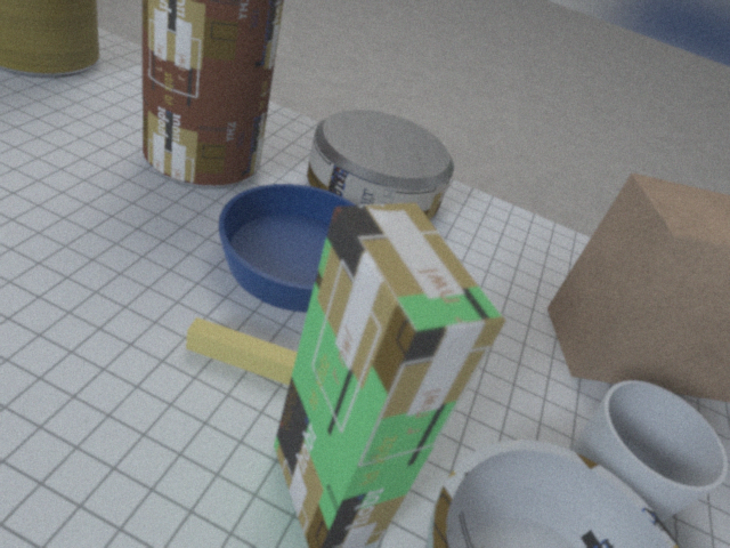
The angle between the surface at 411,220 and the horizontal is 0 deg.
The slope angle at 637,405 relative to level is 86 deg.
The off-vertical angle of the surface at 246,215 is 18 deg.
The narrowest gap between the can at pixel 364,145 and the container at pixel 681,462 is 14 centimetres.
